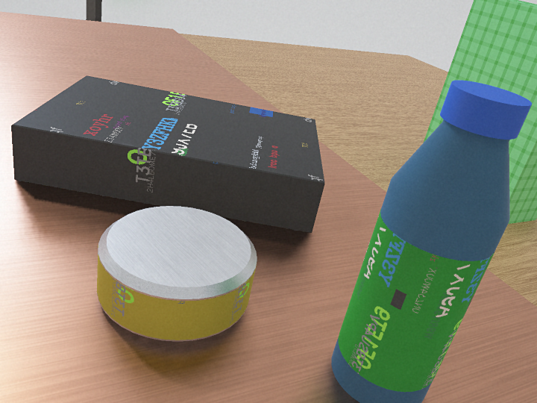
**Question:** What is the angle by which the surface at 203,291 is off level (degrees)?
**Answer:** 45

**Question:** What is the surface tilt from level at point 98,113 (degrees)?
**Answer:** 0

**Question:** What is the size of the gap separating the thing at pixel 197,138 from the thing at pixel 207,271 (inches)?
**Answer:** 2.0

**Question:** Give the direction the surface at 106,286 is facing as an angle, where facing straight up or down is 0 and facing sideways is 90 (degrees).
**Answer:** 90

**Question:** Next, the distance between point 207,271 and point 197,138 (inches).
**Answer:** 6.1

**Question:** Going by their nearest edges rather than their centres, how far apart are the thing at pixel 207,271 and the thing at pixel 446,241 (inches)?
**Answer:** 2.1

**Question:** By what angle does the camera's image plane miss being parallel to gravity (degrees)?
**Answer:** 27

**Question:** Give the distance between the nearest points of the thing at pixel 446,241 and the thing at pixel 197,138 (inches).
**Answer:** 4.2

